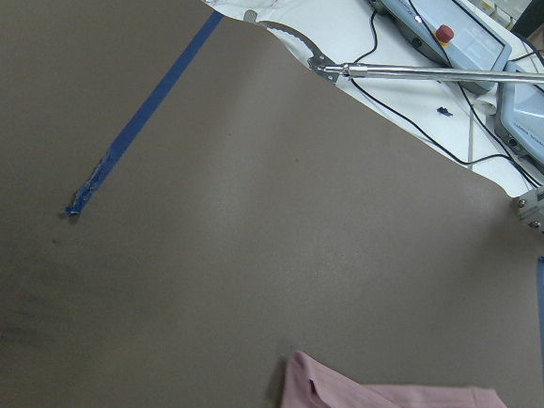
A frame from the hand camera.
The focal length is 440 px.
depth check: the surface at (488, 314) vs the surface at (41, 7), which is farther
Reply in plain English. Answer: The surface at (488, 314), I'd say.
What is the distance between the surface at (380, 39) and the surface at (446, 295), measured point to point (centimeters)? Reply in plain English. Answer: Around 51.2 cm, point to point.
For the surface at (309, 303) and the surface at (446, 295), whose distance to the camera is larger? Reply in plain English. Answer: Farther: the surface at (446, 295)
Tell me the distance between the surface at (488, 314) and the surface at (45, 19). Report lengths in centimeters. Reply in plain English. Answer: 42.9 cm or so.
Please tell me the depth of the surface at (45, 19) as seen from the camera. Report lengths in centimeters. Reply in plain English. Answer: It's roughly 32.5 cm from the lens.
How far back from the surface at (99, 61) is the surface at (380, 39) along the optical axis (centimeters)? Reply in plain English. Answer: I'd say 41.0 cm.
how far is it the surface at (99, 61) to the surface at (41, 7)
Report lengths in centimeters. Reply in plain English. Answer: approx 6.0 cm
